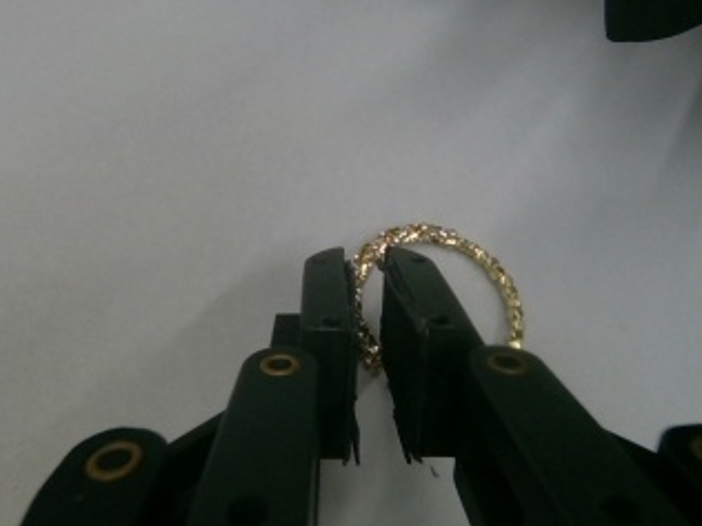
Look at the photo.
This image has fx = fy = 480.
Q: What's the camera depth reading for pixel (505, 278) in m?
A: 0.124 meters
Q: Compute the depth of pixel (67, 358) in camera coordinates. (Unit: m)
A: 0.098 meters
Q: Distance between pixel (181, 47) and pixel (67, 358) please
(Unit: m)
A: 0.098 meters
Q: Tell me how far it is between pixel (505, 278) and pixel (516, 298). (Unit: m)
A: 0.006 meters
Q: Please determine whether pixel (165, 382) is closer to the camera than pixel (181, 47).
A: yep
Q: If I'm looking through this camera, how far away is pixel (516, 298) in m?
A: 0.122 meters
